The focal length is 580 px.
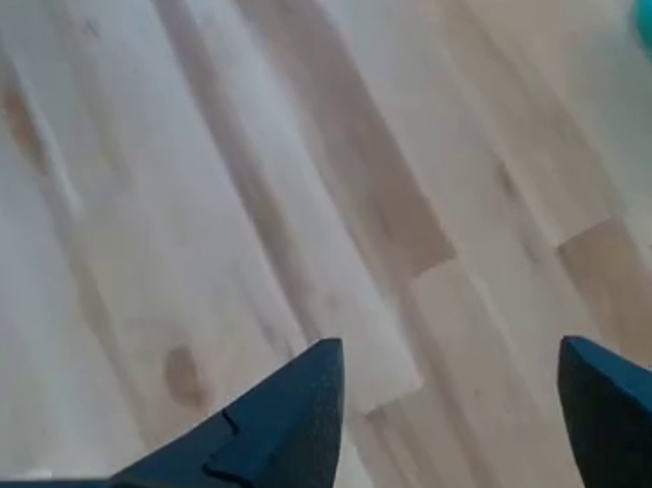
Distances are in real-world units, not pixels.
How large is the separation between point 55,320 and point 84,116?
0.374 ft

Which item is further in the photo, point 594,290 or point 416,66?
point 416,66

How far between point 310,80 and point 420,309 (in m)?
0.139

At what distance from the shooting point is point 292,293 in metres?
0.298

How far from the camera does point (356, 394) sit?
0.922 ft

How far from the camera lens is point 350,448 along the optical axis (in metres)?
0.276

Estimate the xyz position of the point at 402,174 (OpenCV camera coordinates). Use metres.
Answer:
(0.041, -0.036, 0.300)

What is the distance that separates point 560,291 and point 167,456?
246 millimetres

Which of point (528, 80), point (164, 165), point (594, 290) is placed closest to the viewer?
point (594, 290)

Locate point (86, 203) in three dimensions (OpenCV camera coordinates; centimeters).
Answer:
(-12.8, -2.2, 33.2)

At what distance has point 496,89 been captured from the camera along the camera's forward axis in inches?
11.82

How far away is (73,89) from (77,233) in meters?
0.085

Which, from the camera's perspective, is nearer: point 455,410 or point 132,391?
point 455,410

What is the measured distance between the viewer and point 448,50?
0.310 meters

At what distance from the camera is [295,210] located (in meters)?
0.307

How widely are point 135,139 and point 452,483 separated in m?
0.246

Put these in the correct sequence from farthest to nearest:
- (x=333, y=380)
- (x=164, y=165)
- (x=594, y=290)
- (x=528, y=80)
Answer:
1. (x=164, y=165)
2. (x=528, y=80)
3. (x=594, y=290)
4. (x=333, y=380)

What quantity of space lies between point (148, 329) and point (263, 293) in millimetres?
63

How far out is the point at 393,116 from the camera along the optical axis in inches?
12.13

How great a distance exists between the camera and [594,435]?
0.276 ft

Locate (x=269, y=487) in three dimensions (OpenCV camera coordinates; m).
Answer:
(-0.006, 0.027, 0.064)

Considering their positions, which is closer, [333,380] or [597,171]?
[333,380]

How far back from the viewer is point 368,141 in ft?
1.010
